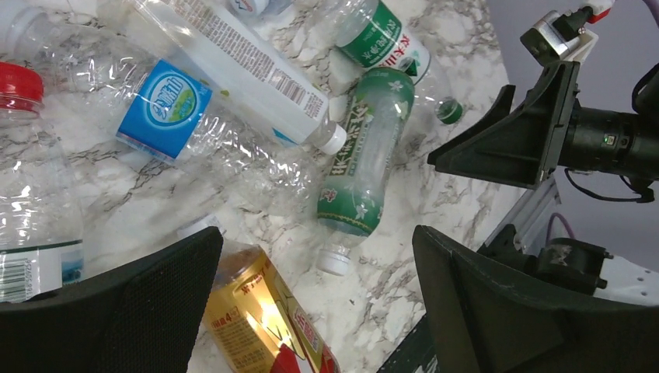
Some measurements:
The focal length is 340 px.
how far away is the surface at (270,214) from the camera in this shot 32.1 centimetres
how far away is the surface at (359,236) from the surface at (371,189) 5.2 centimetres
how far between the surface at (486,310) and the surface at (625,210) 77.7 centimetres
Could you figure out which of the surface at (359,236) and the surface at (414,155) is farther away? the surface at (414,155)
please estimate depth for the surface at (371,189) 31.3 centimetres
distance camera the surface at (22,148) 21.7 centimetres
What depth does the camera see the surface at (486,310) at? 8.2 centimetres
